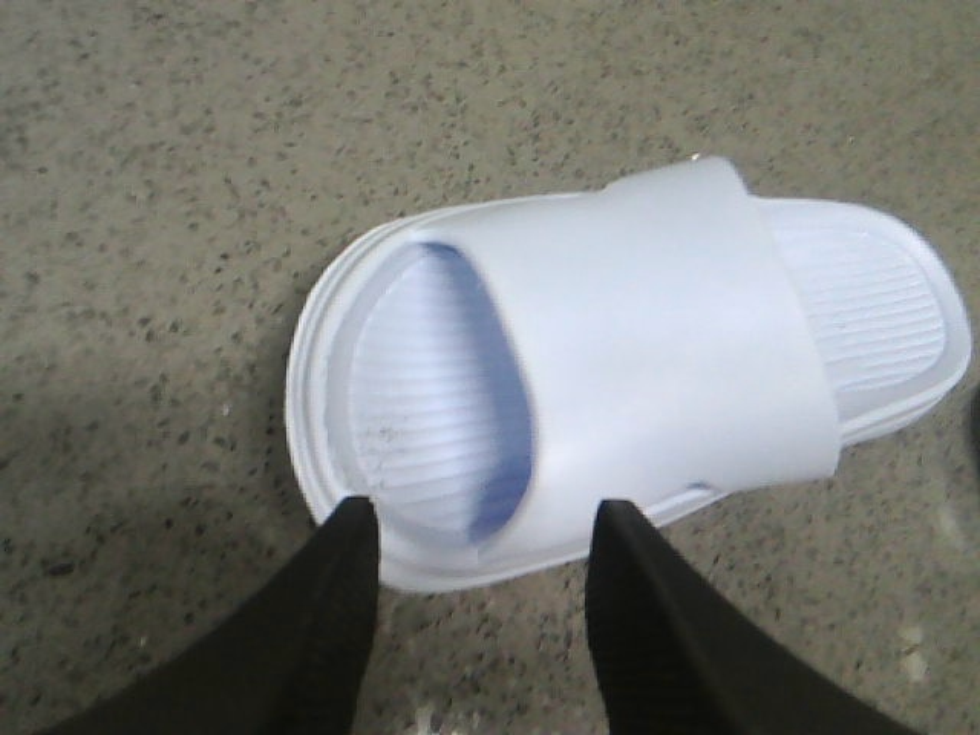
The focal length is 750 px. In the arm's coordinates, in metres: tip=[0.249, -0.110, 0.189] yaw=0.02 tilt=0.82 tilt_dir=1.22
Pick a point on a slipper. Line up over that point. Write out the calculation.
Slipper: at (676, 340)
Spot straight below the gripper: (397, 576)
Gap right in the picture: about 0.058 m
Gap up in the picture: about 0.054 m
Picture right, in the arm's axes = (cos(yaw), sin(yaw)) = (cos(0.02), sin(0.02)) = (1.000, 0.020)
Picture up, in the arm's axes = (-sin(yaw), cos(yaw)) = (-0.020, 1.000)
Move = gap right * picture right + gap up * picture up = 0.058 * (1.000, 0.020) + 0.054 * (-0.020, 1.000) = (0.057, 0.055) m
Target = tip + move = (0.249, -0.110) + (0.057, 0.055) = (0.306, -0.055) m
Length of the move = sqrt(0.057^2 + 0.055^2) = 0.079 m
Lined up to begin with (within 0.02 m)? 0.079 >= 0.02, so no
